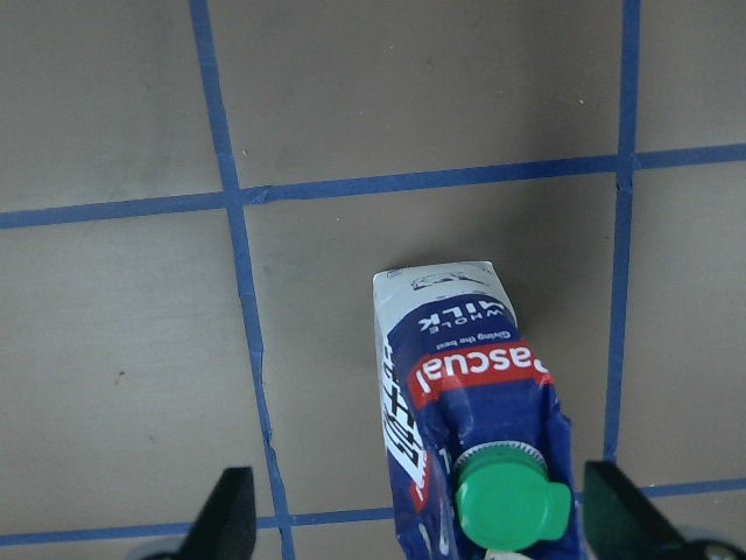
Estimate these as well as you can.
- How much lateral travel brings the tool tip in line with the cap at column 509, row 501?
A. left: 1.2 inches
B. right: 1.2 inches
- B
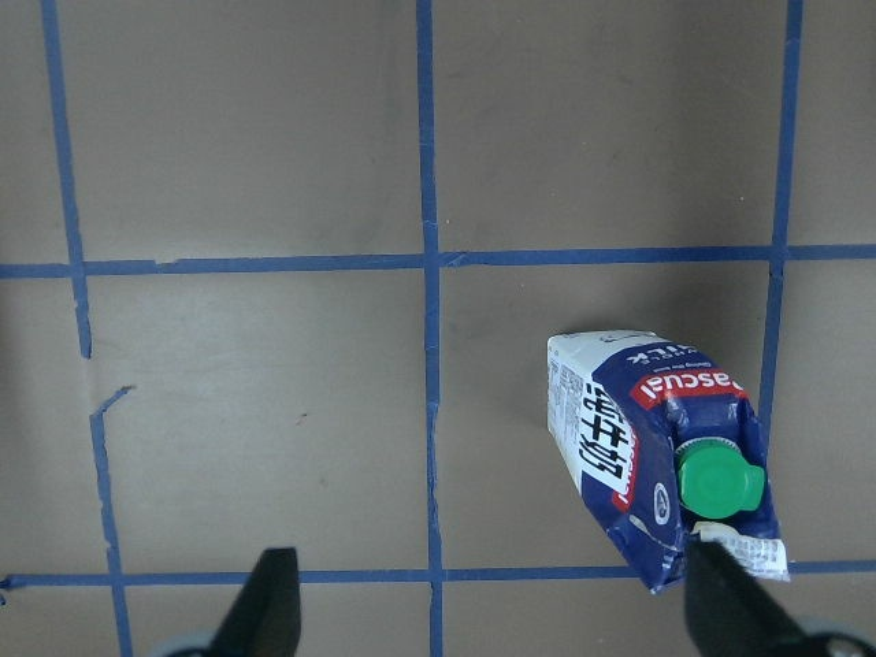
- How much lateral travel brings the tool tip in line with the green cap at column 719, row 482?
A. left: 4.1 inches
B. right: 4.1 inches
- B
